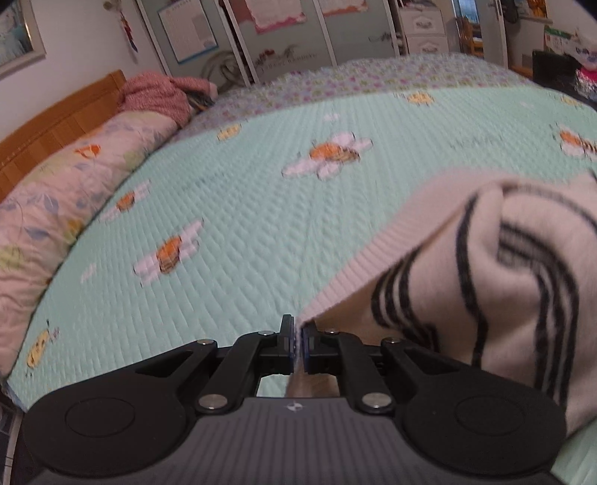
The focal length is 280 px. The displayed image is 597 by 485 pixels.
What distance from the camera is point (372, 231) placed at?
1.061ft

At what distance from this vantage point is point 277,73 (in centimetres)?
199.1

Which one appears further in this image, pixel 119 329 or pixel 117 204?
pixel 117 204

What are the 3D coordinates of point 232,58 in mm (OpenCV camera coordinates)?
(-535, -1658, 1895)

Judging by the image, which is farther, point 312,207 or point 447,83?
point 447,83

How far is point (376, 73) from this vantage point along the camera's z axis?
923mm

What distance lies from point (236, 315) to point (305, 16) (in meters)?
2.34

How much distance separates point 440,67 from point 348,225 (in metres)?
1.06

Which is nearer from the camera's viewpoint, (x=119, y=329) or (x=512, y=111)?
(x=119, y=329)

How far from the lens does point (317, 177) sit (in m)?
0.45

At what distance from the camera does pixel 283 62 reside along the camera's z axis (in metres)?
1.91

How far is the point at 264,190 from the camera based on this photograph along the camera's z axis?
1.523 ft

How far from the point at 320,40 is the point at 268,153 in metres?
1.92

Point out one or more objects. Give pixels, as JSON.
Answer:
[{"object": "wooden headboard", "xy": [56, 111]}]

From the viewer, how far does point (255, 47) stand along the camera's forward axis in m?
1.82

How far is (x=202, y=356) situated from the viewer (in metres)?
0.09

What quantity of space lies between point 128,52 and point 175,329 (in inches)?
93.92

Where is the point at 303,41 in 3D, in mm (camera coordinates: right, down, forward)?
(67, -1704, 1770)
